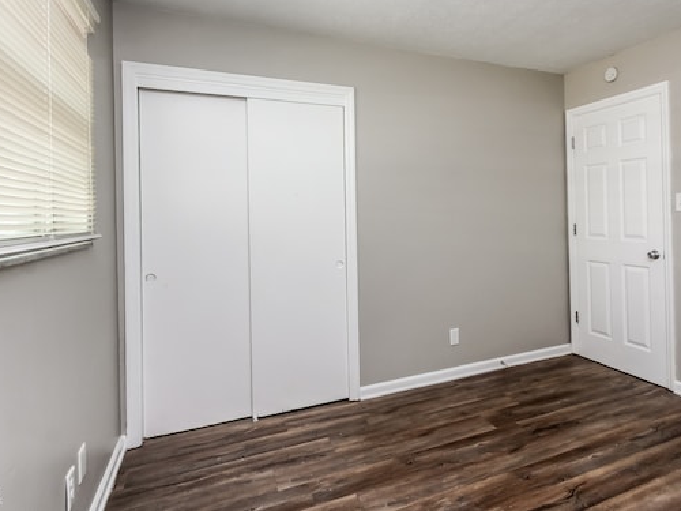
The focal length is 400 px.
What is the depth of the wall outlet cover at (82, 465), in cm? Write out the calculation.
Edges: (81, 443), (81, 484)
True size ≈ 15.5 cm
Size in pixels = 484 − 443 = 41 px
Depth = focal length × true size / size in pixels = 400 × 15.5 / 41 = 151.2 cm
